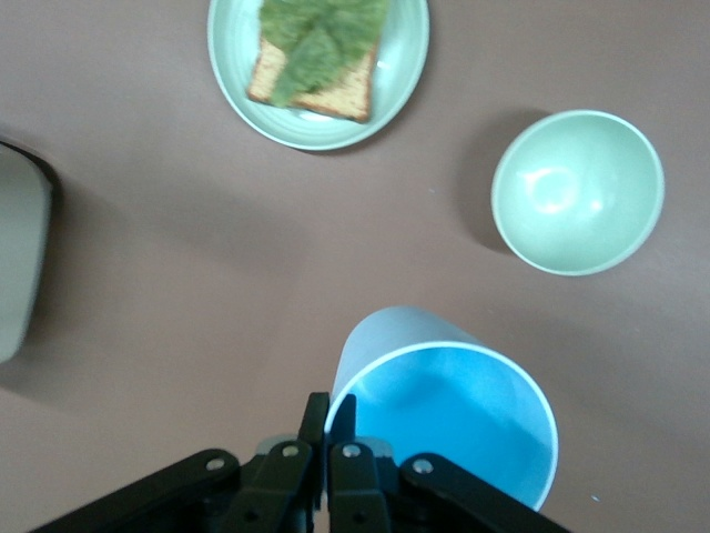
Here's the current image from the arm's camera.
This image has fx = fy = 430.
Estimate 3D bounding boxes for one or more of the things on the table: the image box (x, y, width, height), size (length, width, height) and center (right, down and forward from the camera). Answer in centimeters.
- mint green bowl: [491, 110, 174, 165]; [13.3, 13.0, 5.5]; [18.8, -6.4, 38.0] cm

